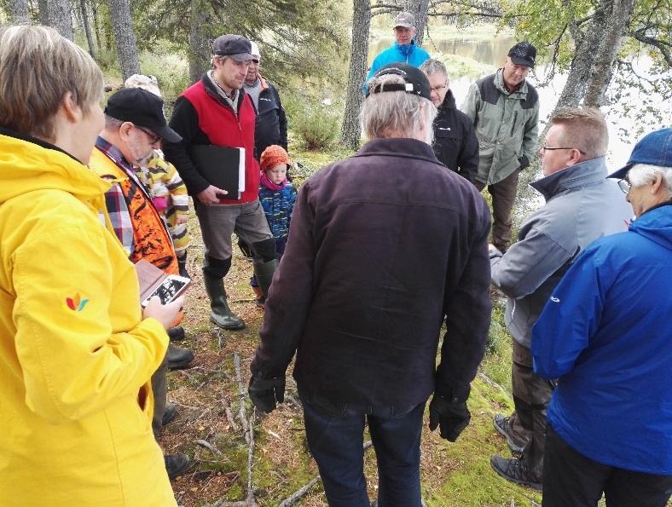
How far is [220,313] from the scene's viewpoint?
4191 millimetres

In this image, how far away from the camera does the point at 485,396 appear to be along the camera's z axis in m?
3.92

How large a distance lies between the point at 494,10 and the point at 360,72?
142 inches

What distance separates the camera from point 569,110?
8.49 ft

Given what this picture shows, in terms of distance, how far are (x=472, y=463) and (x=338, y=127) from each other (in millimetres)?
9209

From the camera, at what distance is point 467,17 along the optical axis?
1066 centimetres

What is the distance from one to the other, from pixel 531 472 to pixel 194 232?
197 inches

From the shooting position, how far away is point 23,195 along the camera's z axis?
1.10 meters

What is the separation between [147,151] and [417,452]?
6.81 feet

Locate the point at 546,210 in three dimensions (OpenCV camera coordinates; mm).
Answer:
(1154, -239, 2520)

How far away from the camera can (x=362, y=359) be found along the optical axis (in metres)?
1.87

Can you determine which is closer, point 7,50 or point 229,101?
point 7,50

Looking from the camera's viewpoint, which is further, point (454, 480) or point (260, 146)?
point (260, 146)

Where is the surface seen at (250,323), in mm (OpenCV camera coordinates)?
(-808, 660, 4328)

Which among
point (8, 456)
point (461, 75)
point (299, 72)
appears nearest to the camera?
point (8, 456)

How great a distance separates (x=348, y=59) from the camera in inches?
554

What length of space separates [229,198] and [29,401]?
2.72m

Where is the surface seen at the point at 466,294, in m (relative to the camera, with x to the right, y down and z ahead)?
(0.54, 0.17, 1.90)

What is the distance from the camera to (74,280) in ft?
3.64

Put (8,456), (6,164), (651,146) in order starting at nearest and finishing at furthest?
(6,164), (8,456), (651,146)

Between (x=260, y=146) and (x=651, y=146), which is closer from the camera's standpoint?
(x=651, y=146)

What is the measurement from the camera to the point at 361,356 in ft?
6.14

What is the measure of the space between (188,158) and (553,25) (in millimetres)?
7407
